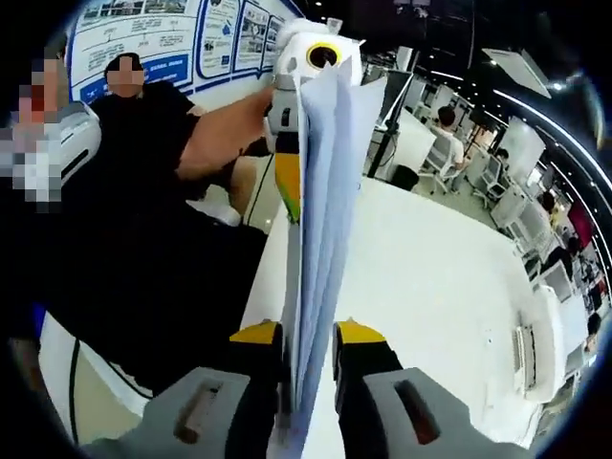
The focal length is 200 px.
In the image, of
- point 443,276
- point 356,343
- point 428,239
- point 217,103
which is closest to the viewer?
point 356,343

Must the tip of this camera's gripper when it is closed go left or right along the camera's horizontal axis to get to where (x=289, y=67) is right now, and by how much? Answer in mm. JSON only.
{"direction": "left", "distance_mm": 26}

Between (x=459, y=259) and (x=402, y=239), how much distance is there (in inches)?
8.42

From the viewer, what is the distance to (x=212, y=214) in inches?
19.55

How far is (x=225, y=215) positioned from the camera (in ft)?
1.663

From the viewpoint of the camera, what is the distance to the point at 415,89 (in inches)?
104.50

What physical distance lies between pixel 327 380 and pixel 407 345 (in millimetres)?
160

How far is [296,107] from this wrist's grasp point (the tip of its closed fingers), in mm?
165

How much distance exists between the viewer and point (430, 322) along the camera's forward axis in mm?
322

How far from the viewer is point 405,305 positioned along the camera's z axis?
0.341 meters

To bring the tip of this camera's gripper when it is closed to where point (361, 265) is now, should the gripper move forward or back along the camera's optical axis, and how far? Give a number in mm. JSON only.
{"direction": "forward", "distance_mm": 259}

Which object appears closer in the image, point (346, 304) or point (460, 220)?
point (346, 304)

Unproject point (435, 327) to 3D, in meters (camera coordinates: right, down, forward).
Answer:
(0.263, 0.194, 0.316)

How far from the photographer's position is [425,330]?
12.22 inches

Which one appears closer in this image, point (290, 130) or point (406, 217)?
point (290, 130)

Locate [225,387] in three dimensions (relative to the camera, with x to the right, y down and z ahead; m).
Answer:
(-0.026, 0.050, 0.047)

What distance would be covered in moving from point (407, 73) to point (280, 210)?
2.089 feet

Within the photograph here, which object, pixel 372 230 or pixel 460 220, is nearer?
pixel 372 230

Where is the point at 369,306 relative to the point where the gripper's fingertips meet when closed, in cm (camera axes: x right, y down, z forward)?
(10.2, 7.7, 20.3)

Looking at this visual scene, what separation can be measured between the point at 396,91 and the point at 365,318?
2.326ft

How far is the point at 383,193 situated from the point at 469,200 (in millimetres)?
3296

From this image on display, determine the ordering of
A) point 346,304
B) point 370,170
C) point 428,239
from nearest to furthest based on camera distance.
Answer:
1. point 346,304
2. point 428,239
3. point 370,170

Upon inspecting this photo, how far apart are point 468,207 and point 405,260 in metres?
3.040

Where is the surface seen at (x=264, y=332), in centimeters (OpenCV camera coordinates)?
(-2.0, 4.8, 8.8)

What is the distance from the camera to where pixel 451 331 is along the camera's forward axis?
1.022ft

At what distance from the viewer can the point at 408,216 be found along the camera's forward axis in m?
0.523

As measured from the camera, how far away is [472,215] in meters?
2.270
